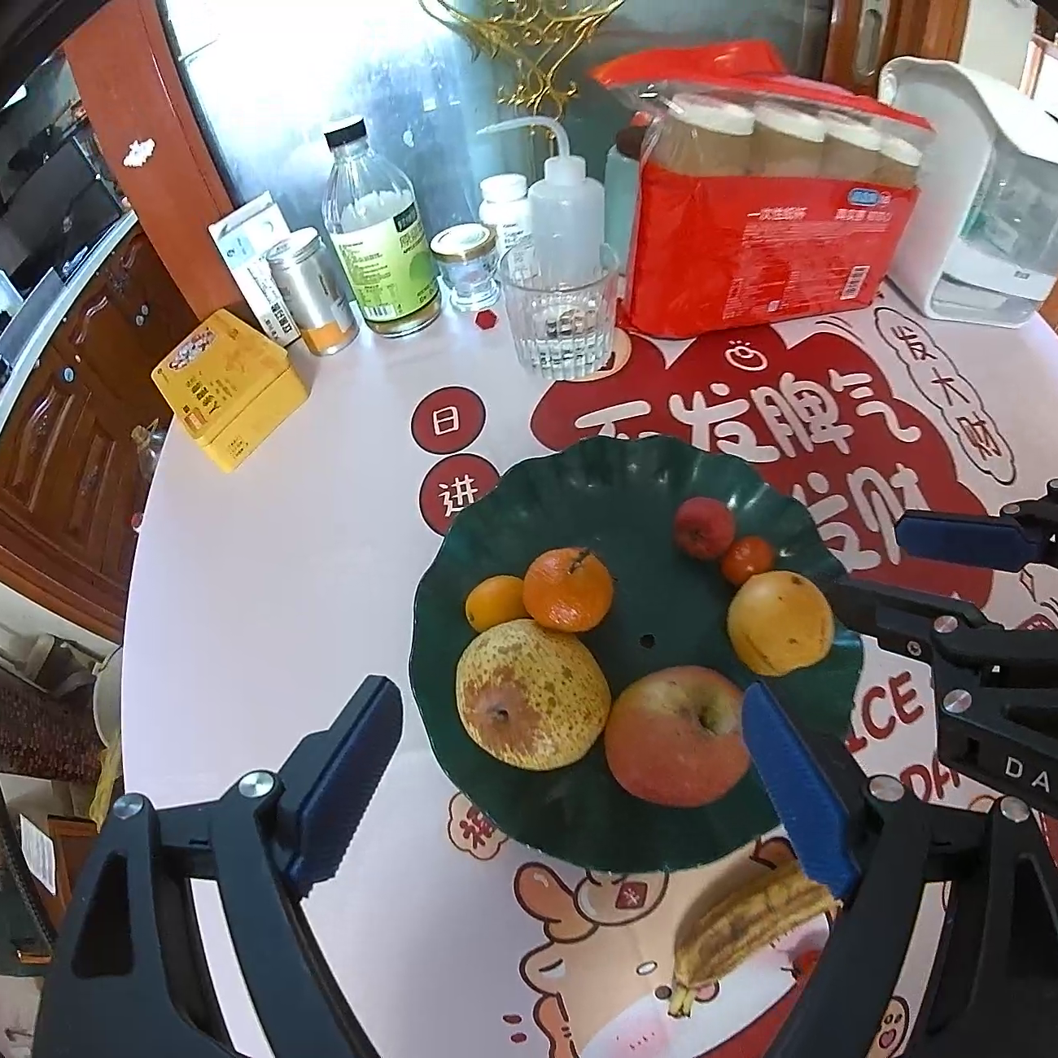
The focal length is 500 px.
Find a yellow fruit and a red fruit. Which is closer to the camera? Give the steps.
Yellow fruit: pixel (779, 615), depth ≈ 22.1 cm
Red fruit: pixel (701, 523), depth ≈ 26.4 cm
Compare the depths: 22.1 < 26.4
Answer: yellow fruit
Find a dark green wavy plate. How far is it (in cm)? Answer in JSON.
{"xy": [611, 497], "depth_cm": 29.5}
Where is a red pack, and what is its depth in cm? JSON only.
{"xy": [779, 185], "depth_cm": 24.6}
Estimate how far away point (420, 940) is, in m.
0.203
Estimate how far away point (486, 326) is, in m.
0.391
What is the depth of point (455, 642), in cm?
25.5
